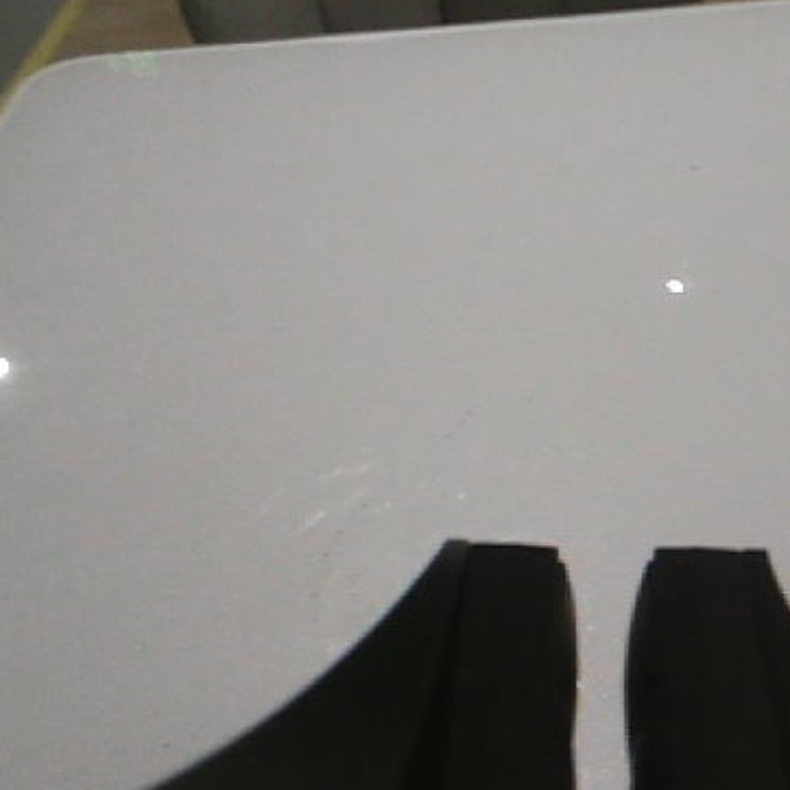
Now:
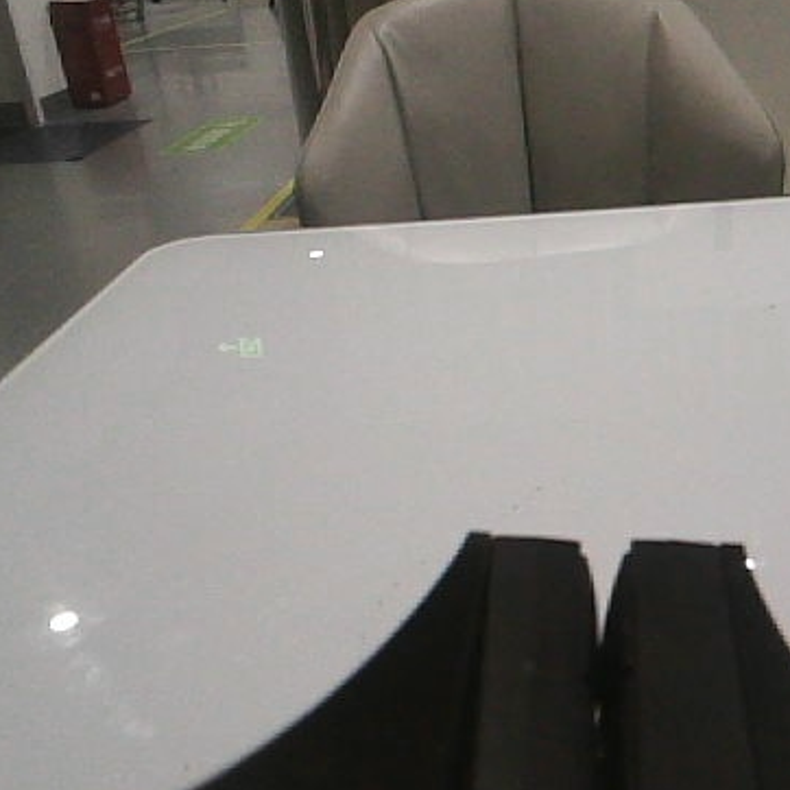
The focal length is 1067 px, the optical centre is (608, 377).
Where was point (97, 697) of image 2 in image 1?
out of view
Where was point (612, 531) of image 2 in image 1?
hidden
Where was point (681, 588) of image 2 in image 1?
on the gripper
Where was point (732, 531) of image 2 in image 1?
hidden
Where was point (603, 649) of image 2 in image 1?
on the gripper
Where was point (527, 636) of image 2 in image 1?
on the gripper
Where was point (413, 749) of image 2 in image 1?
on the gripper
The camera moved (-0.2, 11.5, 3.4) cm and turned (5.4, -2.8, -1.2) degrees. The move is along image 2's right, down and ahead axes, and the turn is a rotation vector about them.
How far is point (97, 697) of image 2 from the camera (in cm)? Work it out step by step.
Match in image 1: out of view, so can't triangulate
Depth by eye ~ 36.4 cm
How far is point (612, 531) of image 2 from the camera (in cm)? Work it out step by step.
Match in image 1: hidden, so can't triangulate
Depth by eye ~ 43.7 cm
